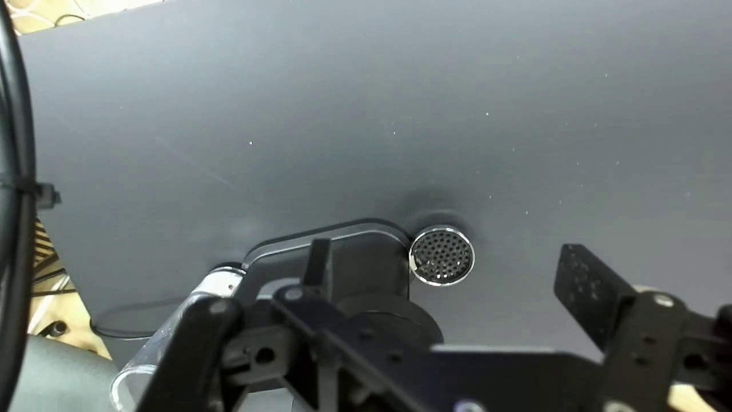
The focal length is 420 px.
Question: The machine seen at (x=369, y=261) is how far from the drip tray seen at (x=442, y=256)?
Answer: That's roughly 0.108 meters.

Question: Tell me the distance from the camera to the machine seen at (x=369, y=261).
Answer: It's roughly 0.542 meters from the lens.

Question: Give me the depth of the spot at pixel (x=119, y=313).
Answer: The camera is 0.717 meters from the spot at pixel (x=119, y=313).

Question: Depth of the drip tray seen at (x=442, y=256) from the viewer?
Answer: It's about 0.580 meters away.

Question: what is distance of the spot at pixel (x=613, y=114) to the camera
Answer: I'd estimate 0.526 meters.

